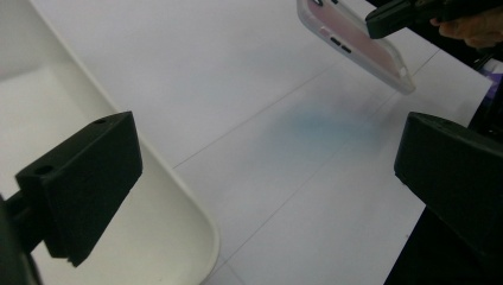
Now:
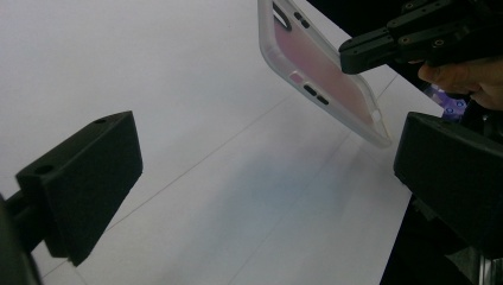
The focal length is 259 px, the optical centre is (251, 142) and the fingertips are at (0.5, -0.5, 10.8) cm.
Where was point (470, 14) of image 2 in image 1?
out of view
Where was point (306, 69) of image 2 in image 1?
[333, 28]
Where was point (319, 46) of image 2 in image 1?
[348, 18]
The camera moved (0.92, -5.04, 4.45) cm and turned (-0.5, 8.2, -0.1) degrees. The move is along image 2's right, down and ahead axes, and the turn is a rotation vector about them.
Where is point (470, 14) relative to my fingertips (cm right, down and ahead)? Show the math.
Match in image 1: out of view, so can't triangulate
Estimated depth ≈ 19.3 cm
Right of the camera ≈ 16.5 cm
Down from the camera ≈ -9.6 cm
Offset = (right, down, depth) - fingertips = (16.5, -9.6, 19.3) - (0.5, -0.5, 10.8) = (16.0, -9.1, 8.5) cm
Between the fingers? no
